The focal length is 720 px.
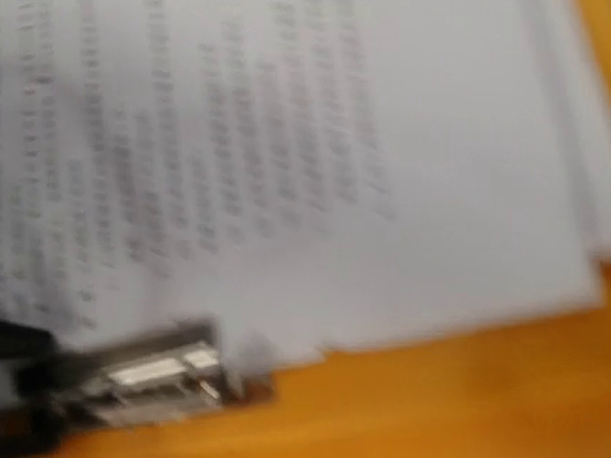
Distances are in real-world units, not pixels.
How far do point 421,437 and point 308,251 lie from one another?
56 millimetres

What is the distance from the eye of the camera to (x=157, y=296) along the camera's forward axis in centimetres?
20.3

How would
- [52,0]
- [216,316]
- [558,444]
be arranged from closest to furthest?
1. [558,444]
2. [216,316]
3. [52,0]

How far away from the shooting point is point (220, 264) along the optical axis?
0.198 meters

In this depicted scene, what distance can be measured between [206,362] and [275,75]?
82mm

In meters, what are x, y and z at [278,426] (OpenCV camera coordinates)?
(-0.007, 0.052, 0.187)

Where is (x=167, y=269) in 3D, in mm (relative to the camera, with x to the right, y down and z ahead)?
(-39, 12, 203)

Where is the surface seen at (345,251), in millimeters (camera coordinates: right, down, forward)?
(10, 6, 186)

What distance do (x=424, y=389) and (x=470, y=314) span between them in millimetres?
23

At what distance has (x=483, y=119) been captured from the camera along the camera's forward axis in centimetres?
17.9

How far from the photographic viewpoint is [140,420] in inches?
7.68

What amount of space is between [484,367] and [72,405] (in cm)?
11.5

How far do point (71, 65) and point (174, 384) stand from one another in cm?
11.2

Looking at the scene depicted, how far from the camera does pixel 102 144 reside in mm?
219

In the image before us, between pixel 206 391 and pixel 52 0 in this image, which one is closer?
pixel 206 391

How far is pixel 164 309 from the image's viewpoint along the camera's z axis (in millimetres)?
201

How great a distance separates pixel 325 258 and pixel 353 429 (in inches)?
1.76

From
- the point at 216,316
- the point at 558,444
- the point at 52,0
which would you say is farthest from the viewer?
the point at 52,0

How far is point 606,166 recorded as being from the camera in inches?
6.55

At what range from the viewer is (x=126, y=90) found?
0.219 meters

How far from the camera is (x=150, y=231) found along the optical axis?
207 millimetres
